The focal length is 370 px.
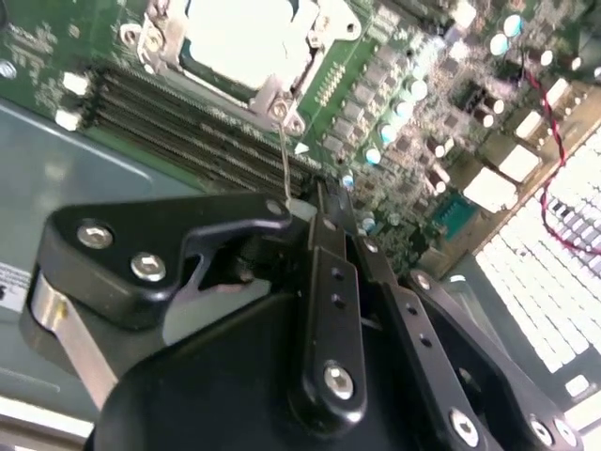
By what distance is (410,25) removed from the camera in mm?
180

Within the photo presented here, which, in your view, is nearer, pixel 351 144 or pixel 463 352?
pixel 463 352

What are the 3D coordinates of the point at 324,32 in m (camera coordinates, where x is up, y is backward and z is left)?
(0.092, -0.179, -0.012)

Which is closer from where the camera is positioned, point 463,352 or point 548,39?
point 463,352

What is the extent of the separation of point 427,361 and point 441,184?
0.503 feet

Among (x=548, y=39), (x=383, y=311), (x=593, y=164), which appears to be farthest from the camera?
(x=548, y=39)

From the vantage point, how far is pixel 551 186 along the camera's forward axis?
7.03 inches

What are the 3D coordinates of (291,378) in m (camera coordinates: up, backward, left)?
(-0.028, -0.068, 0.001)

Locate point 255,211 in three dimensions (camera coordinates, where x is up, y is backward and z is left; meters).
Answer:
(0.003, -0.108, 0.013)

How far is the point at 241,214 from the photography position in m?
0.104

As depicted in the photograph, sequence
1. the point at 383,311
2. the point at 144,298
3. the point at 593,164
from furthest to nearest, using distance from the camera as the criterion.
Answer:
the point at 593,164 → the point at 383,311 → the point at 144,298

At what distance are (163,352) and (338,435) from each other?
3.3cm

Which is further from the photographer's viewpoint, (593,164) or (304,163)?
(304,163)

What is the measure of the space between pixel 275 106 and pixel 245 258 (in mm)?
113

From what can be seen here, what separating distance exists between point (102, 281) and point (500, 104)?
7.75 inches

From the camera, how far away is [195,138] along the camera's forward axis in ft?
0.687

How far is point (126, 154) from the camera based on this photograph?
0.215 meters

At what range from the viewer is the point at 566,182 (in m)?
0.171

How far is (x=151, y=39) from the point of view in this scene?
181 millimetres

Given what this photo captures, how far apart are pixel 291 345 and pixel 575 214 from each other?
0.495ft

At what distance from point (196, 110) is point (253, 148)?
3.7cm

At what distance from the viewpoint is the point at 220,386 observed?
6.2 centimetres

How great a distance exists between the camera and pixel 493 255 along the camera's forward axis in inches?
7.64
